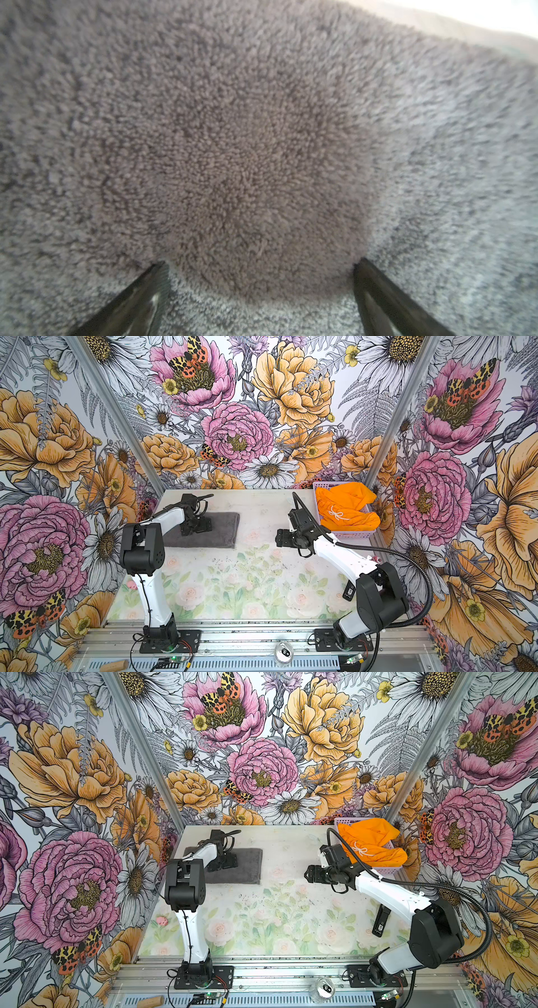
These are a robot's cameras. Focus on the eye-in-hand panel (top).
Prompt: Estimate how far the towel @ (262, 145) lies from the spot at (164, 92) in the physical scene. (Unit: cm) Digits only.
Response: 4.9

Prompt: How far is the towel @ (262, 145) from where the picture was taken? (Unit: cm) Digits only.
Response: 9.2

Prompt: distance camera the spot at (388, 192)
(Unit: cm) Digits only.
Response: 9.9

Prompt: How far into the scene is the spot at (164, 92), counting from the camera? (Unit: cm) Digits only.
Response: 8.5

